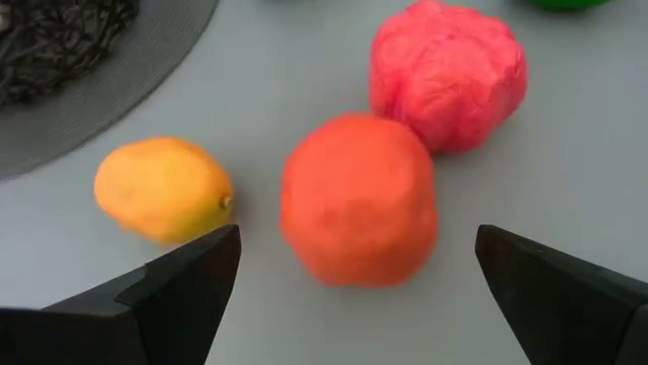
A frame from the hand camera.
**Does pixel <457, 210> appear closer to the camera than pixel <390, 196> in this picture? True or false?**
False.

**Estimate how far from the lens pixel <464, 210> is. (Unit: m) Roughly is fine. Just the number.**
0.17

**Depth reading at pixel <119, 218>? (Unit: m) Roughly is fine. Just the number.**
0.16

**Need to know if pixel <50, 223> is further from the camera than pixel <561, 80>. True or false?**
True.

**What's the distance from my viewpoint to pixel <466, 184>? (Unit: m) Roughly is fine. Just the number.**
0.18

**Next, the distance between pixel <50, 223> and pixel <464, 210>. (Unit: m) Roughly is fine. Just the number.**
0.27

